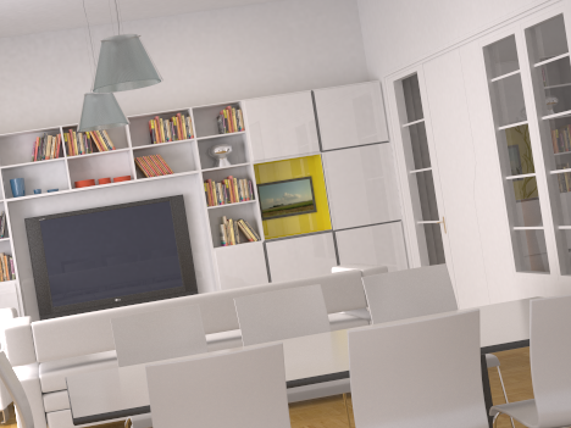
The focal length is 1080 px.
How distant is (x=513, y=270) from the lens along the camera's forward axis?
905 cm

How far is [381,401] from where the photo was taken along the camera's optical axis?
12.5ft

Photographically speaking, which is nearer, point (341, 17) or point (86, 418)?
point (86, 418)

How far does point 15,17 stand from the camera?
1009cm

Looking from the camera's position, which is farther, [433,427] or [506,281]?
[506,281]

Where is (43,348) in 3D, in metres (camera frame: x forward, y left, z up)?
(6.93, 1.58, -0.88)

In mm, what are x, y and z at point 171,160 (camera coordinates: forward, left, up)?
(11267, 1192, 562)

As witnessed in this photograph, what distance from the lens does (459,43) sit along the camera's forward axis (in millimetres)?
9366

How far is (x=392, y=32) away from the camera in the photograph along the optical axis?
431 inches

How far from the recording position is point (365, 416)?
12.5ft

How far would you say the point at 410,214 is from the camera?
36.7 ft

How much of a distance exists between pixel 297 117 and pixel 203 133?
3.25 feet

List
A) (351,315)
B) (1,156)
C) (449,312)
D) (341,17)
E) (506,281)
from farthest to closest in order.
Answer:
(341,17) → (1,156) → (506,281) → (351,315) → (449,312)

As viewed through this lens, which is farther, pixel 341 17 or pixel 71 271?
pixel 341 17

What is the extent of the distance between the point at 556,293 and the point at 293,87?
4.29m

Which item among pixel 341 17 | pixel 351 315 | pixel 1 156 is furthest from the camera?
pixel 341 17

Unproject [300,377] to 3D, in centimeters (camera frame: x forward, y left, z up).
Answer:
(414, -6, -62)

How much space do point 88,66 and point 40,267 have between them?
2162 millimetres

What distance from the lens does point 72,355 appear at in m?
6.97

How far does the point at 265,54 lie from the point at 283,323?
6303mm

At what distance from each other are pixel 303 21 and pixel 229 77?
3.29 ft

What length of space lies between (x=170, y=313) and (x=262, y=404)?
202cm

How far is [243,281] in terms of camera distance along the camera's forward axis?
11.1 metres
